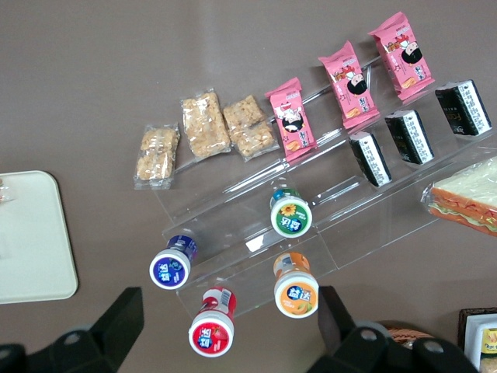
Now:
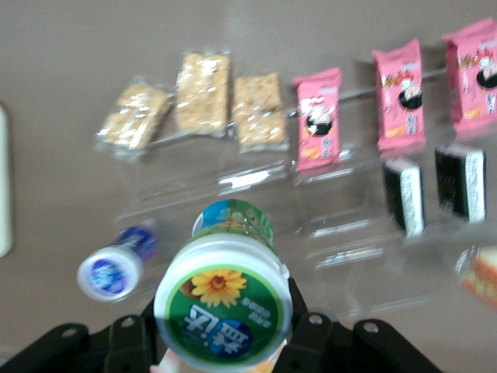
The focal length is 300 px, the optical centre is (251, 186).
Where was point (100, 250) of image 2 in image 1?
[158, 253]
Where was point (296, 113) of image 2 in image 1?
[274, 118]
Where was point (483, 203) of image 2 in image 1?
[427, 147]
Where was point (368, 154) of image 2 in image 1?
[339, 135]
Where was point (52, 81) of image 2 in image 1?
[88, 146]
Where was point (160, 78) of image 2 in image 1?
[166, 121]
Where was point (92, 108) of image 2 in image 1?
[121, 157]
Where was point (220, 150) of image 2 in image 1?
[225, 163]
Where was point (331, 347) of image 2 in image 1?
on the gripper
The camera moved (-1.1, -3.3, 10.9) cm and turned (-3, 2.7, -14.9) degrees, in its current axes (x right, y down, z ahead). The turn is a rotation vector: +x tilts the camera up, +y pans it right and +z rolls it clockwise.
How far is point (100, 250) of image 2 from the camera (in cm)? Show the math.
In image 1: (158, 253)
Lens distortion: small
Corrected for the turn = (158, 253) rotated by (3, -2.7, 14.9) degrees = (131, 210)
Parallax in y = 210 - 250 = -40 px
Pixels from centre = 210 - 186 = 24 px
Depth = (focal length * move down - pixels from centre * move ahead) / parallax = (300 * (-3.3) - 24 * 10.9) / (-40) = (-990 - 261.6) / (-40) = -1251.6 / (-40) = 31.3 cm
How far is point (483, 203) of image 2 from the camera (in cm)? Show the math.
In image 1: (427, 147)
Lens distortion: small
Corrected for the turn = (427, 147) rotated by (3, -2.7, 14.9) degrees = (415, 176)
Parallax in x = 415 - 483 = -68 px
Pixels from centre = 415 - 251 = 164 px
Depth = (focal length * move right - pixels from centre * move ahead) / parallax = (300 * (-1.1) - 164 * 10.9) / (-68) = (-330 - 1787.6) / (-68) = -2117.6 / (-68) = 31.1 cm
